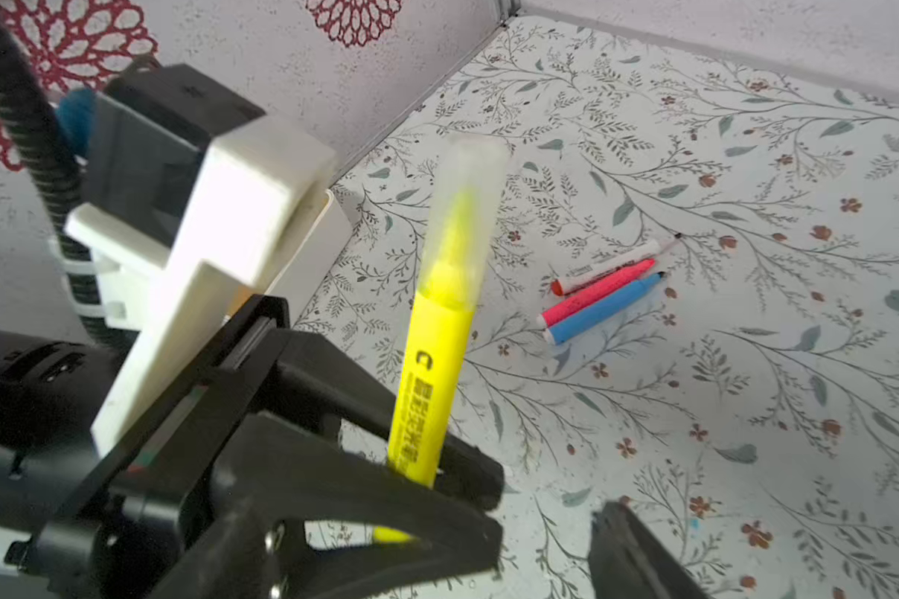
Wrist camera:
[request] From the camera's view, can you rule out the yellow pen at x=432, y=368 being to the right of the white pen at x=610, y=266? Format: JSON
[reply] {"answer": "yes"}
[request] After img = np.fliplr(img), which side of the white pen at x=610, y=266 is the yellow pen at x=432, y=368 on, left or right? Format: JSON
[reply] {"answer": "right"}
